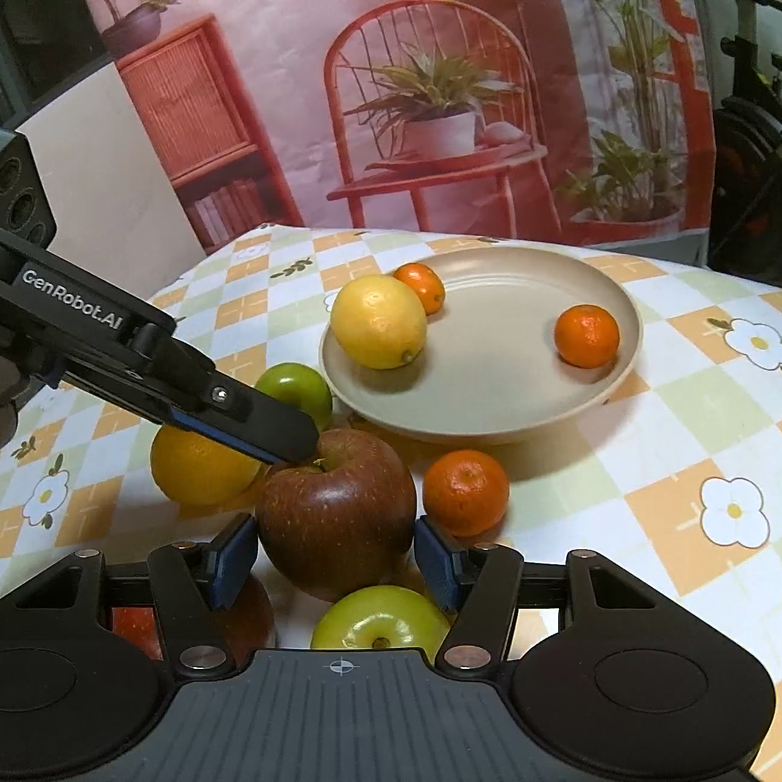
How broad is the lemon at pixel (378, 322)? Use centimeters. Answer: 5.7 centimeters.
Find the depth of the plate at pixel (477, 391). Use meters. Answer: 0.238 meters.
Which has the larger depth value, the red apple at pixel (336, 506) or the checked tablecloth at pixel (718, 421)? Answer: The checked tablecloth.
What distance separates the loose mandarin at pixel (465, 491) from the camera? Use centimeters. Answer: 17.2 centimeters.
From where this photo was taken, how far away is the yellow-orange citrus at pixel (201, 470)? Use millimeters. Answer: 209 millimeters.
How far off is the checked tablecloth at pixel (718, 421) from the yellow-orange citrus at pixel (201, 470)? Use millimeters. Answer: 265 millimeters.
